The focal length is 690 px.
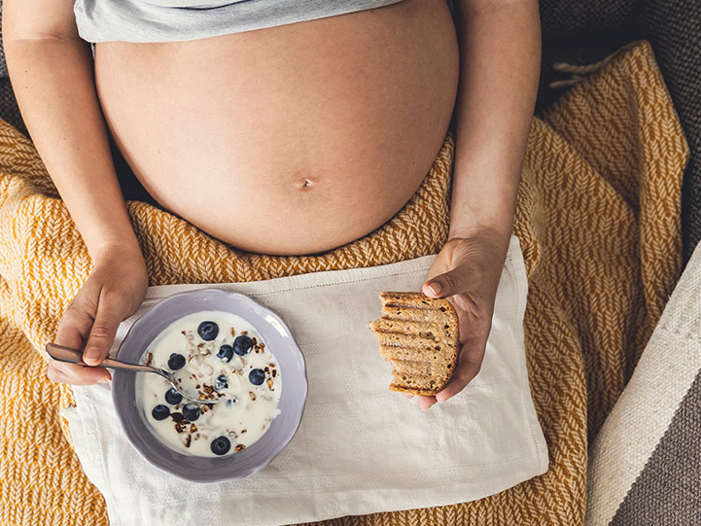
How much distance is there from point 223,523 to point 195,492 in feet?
0.16

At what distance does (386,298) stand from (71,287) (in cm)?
40

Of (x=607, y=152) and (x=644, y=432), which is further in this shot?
(x=607, y=152)

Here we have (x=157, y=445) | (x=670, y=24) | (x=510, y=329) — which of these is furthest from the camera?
(x=670, y=24)

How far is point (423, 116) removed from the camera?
2.93ft

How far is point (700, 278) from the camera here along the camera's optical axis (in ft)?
3.24

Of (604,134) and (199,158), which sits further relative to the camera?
(604,134)

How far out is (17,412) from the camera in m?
0.90

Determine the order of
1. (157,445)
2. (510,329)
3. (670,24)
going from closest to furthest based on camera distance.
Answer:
1. (157,445)
2. (510,329)
3. (670,24)

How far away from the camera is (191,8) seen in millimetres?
790

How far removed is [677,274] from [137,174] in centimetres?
82

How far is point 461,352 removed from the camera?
866mm

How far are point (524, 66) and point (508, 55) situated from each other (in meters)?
0.03

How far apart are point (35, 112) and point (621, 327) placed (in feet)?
2.98

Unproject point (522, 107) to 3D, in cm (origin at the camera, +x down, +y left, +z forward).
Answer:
(-22, -24, 98)

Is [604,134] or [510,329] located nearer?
[510,329]

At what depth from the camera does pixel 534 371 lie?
1033mm

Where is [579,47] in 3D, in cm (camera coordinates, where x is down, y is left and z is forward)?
(-41, -43, 134)

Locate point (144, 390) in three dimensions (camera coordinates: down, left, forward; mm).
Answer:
(150, 242, 803)

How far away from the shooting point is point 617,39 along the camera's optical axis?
1.34 metres

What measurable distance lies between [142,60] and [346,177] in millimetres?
287

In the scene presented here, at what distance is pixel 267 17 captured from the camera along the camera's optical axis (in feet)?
2.61

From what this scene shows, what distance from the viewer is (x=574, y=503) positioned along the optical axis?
975 millimetres
